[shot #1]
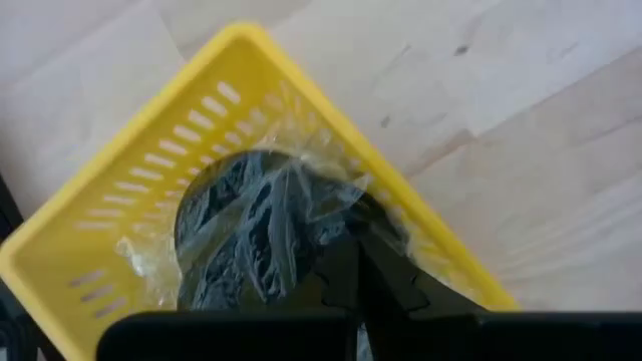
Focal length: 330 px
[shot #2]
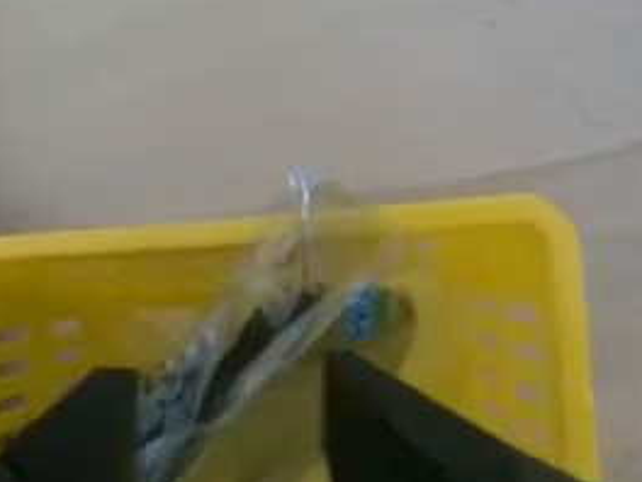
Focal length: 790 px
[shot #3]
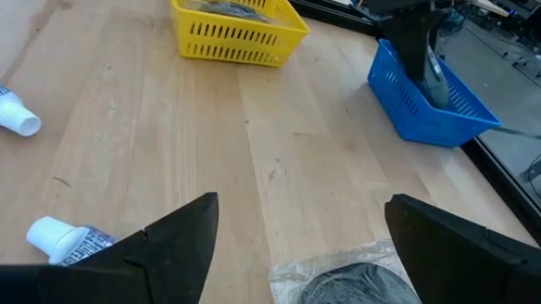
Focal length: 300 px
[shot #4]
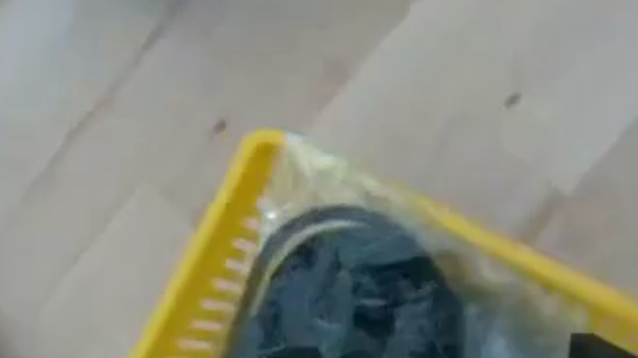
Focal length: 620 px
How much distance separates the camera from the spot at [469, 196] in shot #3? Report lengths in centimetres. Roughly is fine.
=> 33 centimeters, roughly.
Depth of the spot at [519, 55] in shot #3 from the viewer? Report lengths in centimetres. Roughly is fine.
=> About 364 centimeters.
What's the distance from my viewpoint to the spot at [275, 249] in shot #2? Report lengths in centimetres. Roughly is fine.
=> About 14 centimeters.
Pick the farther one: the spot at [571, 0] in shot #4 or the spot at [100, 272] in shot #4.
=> The spot at [100, 272] in shot #4 is deeper.
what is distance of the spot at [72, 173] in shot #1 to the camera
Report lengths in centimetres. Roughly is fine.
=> About 16 centimeters.
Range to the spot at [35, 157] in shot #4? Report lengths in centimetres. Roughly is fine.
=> Estimated at 30 centimeters.
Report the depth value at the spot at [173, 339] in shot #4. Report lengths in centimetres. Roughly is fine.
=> Estimated at 19 centimeters.
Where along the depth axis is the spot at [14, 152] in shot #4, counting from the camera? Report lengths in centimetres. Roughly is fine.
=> About 31 centimeters from the camera.
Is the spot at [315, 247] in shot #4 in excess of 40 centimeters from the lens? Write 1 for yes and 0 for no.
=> 0
